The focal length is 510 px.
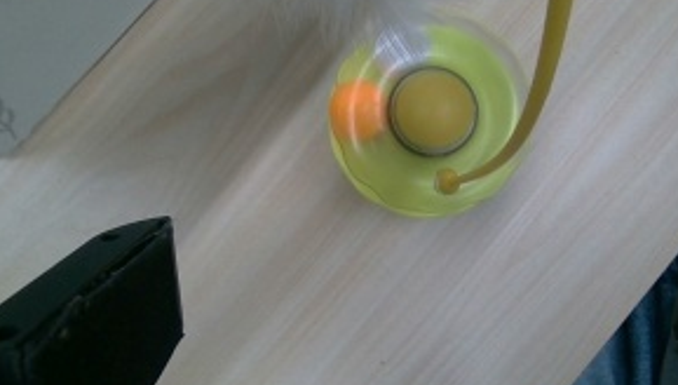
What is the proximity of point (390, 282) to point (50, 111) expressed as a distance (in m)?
0.188

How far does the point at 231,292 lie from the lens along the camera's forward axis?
0.262 meters

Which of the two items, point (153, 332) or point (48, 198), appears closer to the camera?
point (153, 332)

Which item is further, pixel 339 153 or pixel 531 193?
pixel 531 193

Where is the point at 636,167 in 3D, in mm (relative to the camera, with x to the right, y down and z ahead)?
(161, -13, 263)

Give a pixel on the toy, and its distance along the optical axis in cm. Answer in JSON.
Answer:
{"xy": [428, 120], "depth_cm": 20.6}

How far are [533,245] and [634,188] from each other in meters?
0.064

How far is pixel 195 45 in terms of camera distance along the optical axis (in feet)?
0.878

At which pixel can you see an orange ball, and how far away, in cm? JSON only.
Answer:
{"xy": [355, 111], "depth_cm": 21.2}

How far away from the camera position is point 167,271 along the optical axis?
92mm

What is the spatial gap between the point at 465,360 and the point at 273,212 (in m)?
0.126

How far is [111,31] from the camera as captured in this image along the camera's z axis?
0.828 feet

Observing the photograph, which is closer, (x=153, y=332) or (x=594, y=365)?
(x=153, y=332)

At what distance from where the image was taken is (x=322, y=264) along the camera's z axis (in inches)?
10.32

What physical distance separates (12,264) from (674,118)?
1.155 feet

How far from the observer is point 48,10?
20.9 centimetres

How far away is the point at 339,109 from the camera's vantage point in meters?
0.214

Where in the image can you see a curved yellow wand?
(545, 55)

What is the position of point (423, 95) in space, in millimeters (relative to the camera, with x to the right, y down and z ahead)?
(35, -39, 207)

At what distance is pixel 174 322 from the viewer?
0.308 ft
